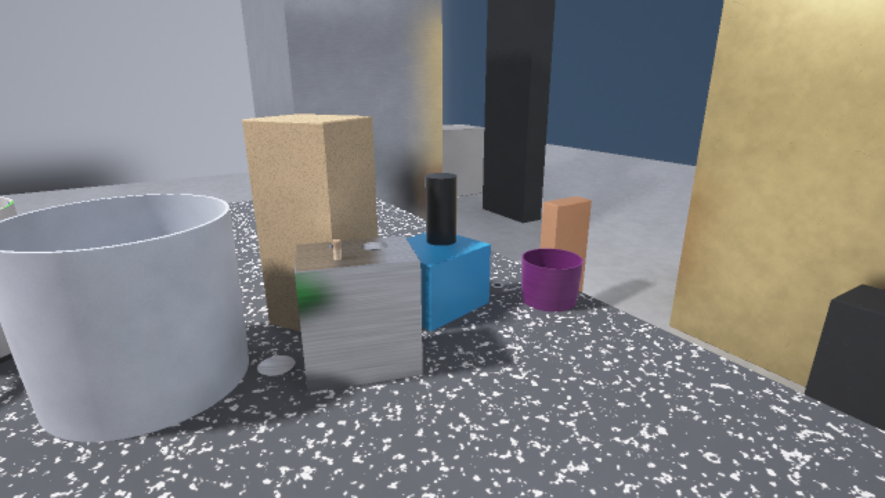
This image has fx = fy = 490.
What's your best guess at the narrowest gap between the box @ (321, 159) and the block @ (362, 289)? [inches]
0.2 inches
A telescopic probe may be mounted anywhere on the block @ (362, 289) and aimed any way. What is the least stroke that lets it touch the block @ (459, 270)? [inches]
0.6 inches
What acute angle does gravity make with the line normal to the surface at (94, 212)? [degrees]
90°
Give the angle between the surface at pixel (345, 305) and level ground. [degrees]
90°
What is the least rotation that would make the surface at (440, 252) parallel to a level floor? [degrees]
1°
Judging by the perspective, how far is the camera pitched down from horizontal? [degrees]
19°
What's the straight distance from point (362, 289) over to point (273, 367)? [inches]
3.2 inches
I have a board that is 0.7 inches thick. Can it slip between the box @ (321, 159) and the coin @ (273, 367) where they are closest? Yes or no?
yes
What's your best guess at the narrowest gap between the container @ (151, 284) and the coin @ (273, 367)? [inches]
0.2 inches
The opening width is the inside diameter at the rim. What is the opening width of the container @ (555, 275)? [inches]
1.7 inches
